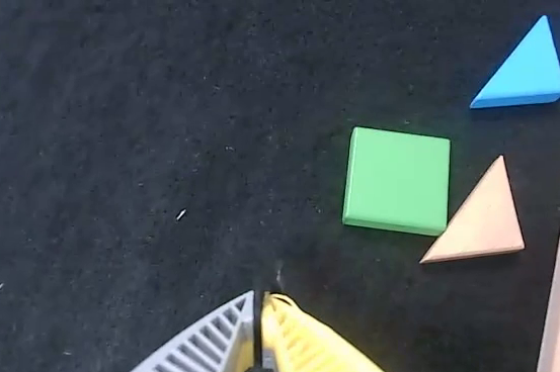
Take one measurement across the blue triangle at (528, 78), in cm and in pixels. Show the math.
True size ≈ 2.4 cm
Opposite edges: (505, 59), (555, 100)
Apparent size = √((555 - 505)² + (100 - 59)²) = 65 px
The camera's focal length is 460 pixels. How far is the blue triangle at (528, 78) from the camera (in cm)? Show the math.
Depth = focal length × true size / apparent size = 460 × 2.4 / 65 = 17.0 cm
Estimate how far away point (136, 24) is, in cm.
18.7
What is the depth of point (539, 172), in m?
0.169
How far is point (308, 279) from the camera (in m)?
0.160
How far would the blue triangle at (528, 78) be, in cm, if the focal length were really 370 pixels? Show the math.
Depth = focal length × true size / apparent size = 370 × 2.4 / 65 = 13.7 cm
